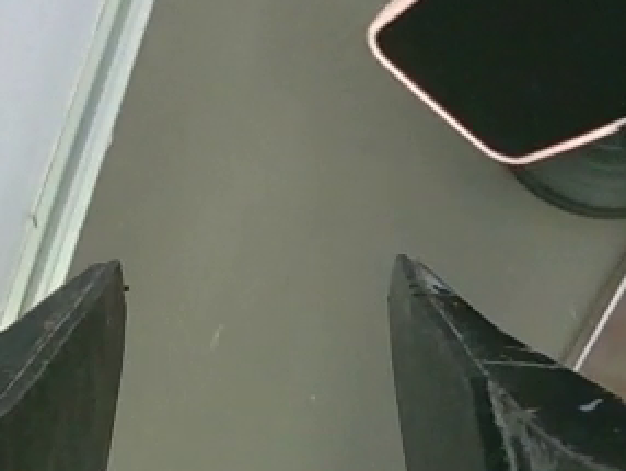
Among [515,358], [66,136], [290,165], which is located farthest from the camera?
[66,136]

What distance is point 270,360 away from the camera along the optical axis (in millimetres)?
440

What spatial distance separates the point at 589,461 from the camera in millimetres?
68

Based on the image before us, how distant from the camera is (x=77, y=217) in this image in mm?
478

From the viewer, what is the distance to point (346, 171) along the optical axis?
457mm

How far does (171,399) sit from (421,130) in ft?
0.628

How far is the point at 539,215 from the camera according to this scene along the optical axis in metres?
0.436

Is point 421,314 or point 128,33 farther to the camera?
point 128,33

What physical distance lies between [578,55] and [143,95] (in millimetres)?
294

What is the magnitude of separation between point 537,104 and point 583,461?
0.758 feet

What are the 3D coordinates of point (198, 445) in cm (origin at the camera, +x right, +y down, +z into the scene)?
(-5.9, 10.5, 43.5)

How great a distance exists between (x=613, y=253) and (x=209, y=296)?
0.203 m

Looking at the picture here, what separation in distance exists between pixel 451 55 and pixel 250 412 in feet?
0.738

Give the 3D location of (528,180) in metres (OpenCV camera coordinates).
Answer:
(0.106, -0.028, 0.434)

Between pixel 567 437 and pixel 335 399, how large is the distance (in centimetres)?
35.8

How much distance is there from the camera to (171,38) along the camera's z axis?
0.493 m

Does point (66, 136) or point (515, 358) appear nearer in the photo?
point (515, 358)

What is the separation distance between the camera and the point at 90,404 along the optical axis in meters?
0.121

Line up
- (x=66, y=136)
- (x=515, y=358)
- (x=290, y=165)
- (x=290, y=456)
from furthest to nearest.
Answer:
(x=66, y=136), (x=290, y=165), (x=290, y=456), (x=515, y=358)

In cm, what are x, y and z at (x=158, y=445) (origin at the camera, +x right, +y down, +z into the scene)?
(-7.9, 10.6, 43.8)

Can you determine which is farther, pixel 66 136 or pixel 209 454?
pixel 66 136

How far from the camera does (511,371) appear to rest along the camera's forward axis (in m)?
0.098

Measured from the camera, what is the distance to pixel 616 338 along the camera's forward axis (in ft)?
1.364
